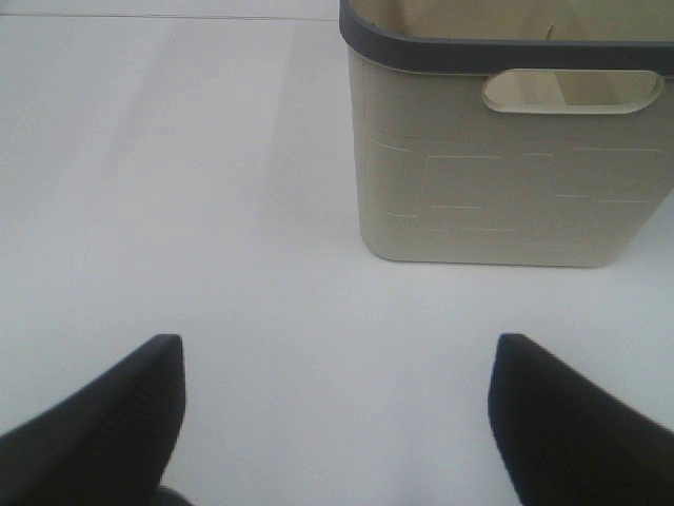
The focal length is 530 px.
Relative to the jaws, the side-to-side position of the beige embossed bin at (x=474, y=190) is 9.7cm right.
Along the gripper's pointing direction, the beige embossed bin at (x=474, y=190) lies ahead of the fingertips by 23.9cm.
